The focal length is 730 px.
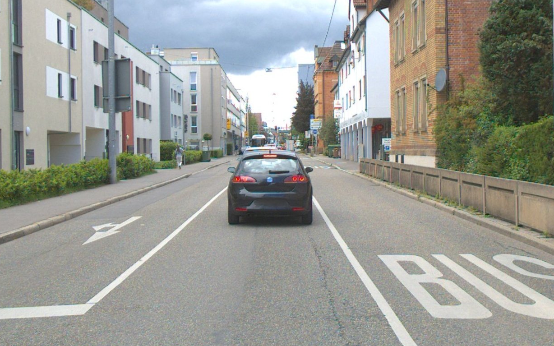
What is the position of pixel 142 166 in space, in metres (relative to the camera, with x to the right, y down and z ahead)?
(-6.85, -0.31, 37.29)

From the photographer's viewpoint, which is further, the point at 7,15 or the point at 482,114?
the point at 7,15

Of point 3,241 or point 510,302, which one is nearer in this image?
point 510,302

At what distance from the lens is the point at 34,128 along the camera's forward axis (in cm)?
3568

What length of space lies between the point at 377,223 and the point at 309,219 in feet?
4.91

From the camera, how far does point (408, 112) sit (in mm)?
33900

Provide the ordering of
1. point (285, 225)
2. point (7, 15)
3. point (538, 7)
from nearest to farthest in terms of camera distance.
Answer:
point (285, 225) → point (538, 7) → point (7, 15)

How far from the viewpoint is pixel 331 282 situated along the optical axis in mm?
8531

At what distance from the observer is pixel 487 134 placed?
70.8 ft

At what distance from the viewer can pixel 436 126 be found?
88.4ft

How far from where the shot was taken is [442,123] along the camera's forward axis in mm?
26885

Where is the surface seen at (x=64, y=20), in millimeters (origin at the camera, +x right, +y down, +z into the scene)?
(-11937, -8159, 40895)

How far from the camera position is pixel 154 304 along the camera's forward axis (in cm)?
732

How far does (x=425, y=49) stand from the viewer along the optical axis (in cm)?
2968

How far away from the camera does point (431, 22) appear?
28.4 m

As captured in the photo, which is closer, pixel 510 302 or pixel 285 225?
pixel 510 302

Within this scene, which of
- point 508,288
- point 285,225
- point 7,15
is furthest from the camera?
point 7,15

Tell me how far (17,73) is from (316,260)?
2777cm

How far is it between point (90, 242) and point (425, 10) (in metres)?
21.1

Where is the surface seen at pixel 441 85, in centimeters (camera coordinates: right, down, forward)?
(620, -311, 2716)

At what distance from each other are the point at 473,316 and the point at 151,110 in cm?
6436

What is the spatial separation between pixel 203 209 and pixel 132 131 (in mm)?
42721

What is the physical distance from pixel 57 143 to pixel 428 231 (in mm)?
35054
